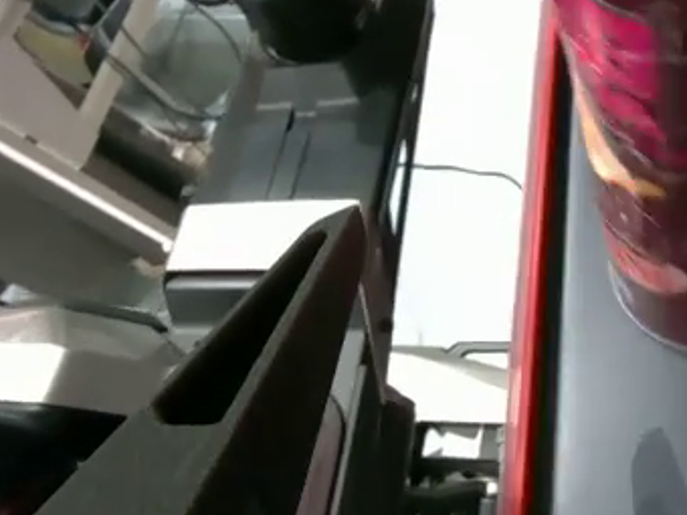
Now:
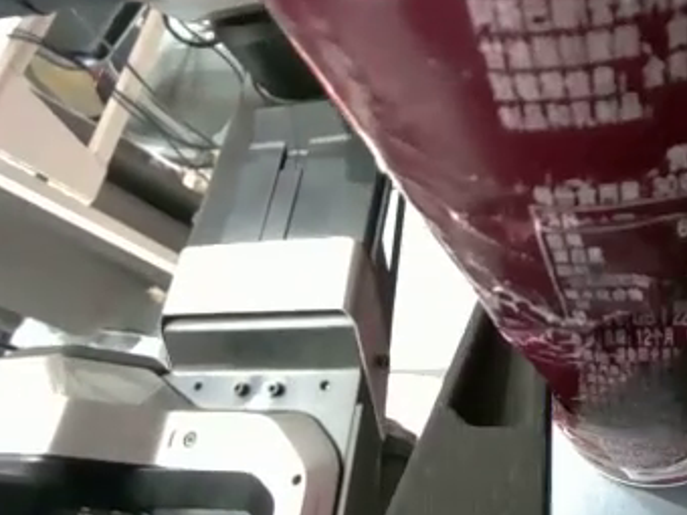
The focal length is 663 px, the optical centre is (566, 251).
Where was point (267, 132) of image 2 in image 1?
[274, 92]
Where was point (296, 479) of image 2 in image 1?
hidden
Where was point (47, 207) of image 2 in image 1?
[36, 169]
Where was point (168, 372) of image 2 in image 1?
[168, 330]
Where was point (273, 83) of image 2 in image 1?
[282, 44]
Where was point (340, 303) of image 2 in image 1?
hidden
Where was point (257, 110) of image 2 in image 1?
[266, 70]
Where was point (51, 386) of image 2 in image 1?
[49, 337]
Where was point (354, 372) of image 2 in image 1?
[358, 335]
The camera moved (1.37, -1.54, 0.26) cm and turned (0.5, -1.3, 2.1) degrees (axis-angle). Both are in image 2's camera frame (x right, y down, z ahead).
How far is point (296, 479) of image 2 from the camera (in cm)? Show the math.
Same point in image 1: hidden, so can't triangulate
Depth ≈ 37.9 cm
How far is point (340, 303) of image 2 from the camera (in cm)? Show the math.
Same point in image 1: hidden, so can't triangulate
Depth ≈ 41.2 cm
